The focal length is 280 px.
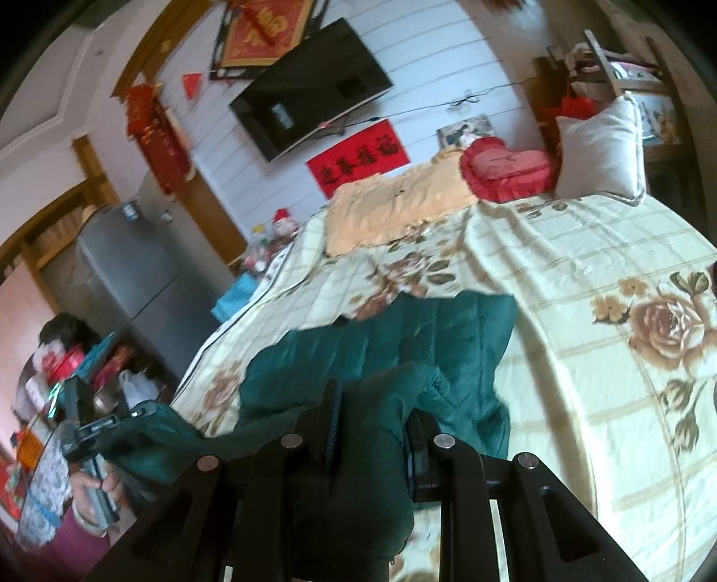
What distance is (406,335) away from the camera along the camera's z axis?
13.49 inches

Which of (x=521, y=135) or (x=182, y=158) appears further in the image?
(x=182, y=158)

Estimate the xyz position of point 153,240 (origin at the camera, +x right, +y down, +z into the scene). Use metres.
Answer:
(-1.493, -0.562, 1.516)

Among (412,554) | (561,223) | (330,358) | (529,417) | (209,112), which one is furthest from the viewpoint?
(209,112)

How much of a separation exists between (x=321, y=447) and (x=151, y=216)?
92.50 inches

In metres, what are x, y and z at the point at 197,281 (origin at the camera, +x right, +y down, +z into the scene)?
(-1.251, -0.279, 1.841)

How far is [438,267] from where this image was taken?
57.5 cm

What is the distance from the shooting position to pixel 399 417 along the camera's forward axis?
97mm

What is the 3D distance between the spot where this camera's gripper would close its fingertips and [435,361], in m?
0.18

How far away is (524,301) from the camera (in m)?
0.36

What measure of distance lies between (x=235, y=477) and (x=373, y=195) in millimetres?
1172

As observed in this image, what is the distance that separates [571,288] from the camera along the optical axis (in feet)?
1.08

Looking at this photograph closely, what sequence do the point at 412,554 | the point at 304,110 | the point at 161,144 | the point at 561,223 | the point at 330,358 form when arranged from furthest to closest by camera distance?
the point at 161,144 → the point at 304,110 → the point at 561,223 → the point at 330,358 → the point at 412,554

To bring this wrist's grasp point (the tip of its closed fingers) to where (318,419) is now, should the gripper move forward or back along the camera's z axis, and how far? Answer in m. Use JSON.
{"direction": "back", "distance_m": 0.038}

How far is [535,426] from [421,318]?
0.19m

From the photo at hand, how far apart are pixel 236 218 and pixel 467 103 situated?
148.2cm

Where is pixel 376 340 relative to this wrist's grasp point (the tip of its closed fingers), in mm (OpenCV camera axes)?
(19, -8, 238)

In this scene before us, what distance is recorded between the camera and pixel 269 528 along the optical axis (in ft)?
0.15

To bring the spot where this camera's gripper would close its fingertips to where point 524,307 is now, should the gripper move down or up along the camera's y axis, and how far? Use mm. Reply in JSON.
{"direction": "up", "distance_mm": 52}

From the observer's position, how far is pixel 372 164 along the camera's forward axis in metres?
1.19

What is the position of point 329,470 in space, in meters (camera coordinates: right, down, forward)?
(-0.009, 0.044, 0.071)

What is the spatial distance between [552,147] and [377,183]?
82.5cm

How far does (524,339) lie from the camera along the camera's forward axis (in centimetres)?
31.6

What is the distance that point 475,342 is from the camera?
28.6 centimetres

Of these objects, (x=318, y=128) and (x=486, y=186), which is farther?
(x=318, y=128)

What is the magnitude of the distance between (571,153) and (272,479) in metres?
1.02
